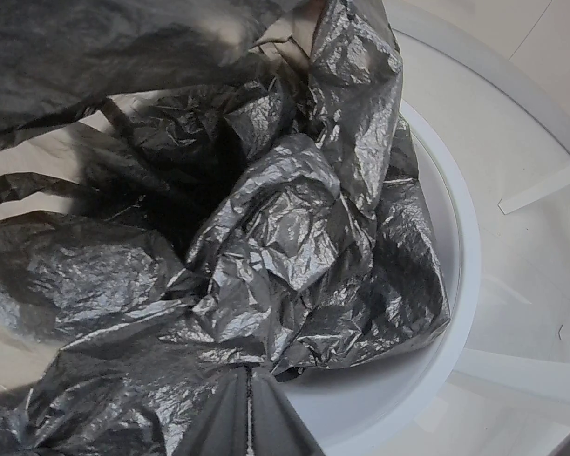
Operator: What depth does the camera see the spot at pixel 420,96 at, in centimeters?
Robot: About 45.3 centimeters.
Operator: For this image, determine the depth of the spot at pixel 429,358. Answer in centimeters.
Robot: Its depth is about 9.8 centimeters.
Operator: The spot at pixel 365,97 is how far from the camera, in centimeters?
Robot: Maybe 10.3 centimeters.
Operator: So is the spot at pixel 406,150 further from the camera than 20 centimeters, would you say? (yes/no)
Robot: no
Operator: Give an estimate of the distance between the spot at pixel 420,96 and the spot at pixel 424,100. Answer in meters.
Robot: Somewhere around 0.012 meters.
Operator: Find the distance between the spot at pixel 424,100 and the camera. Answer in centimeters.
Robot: The camera is 45.0 centimeters from the spot at pixel 424,100.
